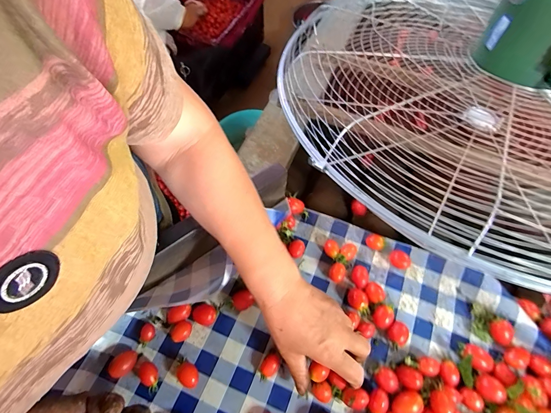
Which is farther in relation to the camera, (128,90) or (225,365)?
(225,365)

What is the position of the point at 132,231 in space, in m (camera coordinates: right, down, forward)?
(-0.095, 0.017, 0.207)

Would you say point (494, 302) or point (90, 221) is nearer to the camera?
point (90, 221)

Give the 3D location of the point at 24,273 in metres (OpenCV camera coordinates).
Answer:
(-0.132, 0.035, 0.165)

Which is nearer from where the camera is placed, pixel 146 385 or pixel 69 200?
pixel 69 200

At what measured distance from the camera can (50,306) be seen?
18.4 cm

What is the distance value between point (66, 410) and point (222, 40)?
5.390 ft

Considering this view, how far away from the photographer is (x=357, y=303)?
0.415 meters

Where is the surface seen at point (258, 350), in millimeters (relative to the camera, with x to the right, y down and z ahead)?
(-22, 184, 398)

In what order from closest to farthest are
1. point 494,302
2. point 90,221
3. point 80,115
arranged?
point 80,115, point 90,221, point 494,302

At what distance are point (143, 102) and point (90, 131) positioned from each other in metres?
0.061

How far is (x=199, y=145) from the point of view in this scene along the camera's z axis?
0.987ft

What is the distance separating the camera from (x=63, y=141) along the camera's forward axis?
0.494 ft

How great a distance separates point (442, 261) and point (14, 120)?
0.503 m

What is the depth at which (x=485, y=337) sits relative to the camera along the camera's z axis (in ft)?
1.361

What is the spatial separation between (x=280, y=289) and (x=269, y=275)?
2.1 cm

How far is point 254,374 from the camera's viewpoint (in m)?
0.384

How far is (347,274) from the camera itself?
17.95 inches

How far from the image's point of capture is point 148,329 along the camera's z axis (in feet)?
1.285

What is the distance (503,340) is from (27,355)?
0.506 m

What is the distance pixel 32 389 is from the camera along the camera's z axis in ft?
0.678

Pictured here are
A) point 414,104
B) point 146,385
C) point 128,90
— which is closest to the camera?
point 128,90

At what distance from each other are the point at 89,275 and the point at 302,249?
1.017ft
